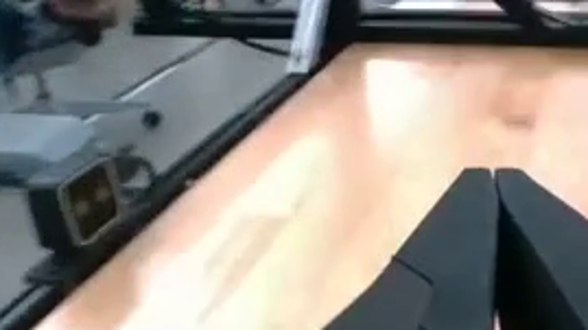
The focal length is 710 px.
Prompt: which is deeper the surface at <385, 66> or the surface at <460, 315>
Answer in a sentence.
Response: The surface at <385, 66> is deeper.

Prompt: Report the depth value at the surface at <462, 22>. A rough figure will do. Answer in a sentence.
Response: That's 31 in.

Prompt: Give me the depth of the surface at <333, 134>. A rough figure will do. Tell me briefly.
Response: Roughly 23 in.

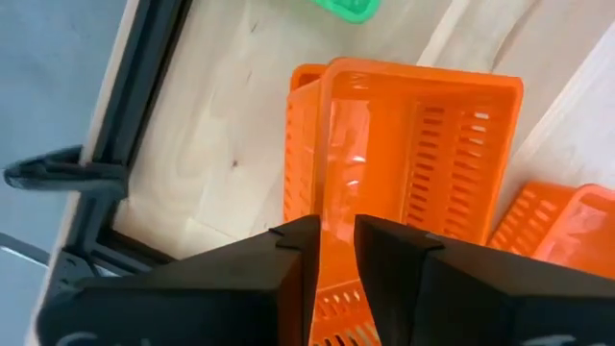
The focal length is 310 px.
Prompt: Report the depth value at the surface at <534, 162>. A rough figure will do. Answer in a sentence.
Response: That's 8 in.

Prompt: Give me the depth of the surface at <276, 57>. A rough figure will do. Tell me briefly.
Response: Roughly 8 in.

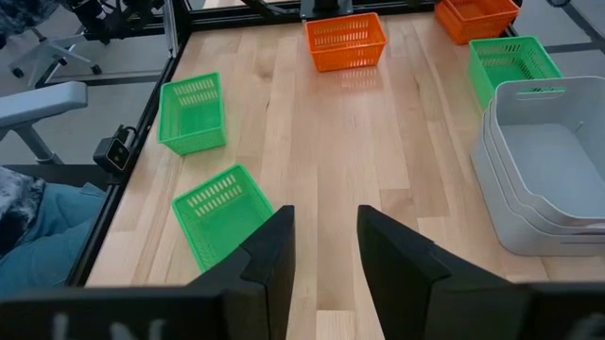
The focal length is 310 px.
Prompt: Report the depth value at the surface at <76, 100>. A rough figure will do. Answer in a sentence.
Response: That's 27 in.

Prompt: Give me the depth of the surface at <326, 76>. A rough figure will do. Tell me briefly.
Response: Roughly 25 in.

